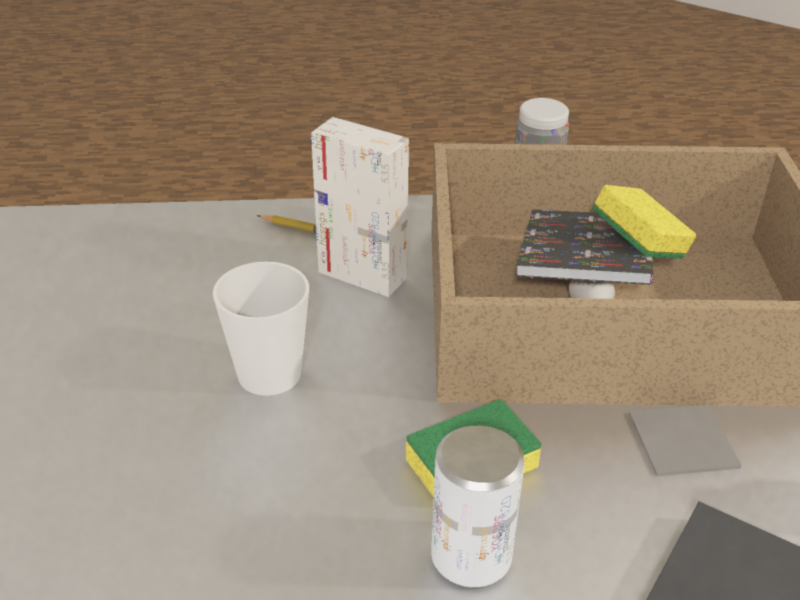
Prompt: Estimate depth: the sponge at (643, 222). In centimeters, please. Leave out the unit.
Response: 95.5

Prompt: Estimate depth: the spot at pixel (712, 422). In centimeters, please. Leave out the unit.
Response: 90.7

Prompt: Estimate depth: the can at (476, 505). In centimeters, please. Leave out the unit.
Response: 69.9

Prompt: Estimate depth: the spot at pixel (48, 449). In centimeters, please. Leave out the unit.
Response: 87.7

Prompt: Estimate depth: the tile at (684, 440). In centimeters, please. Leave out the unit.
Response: 88.8

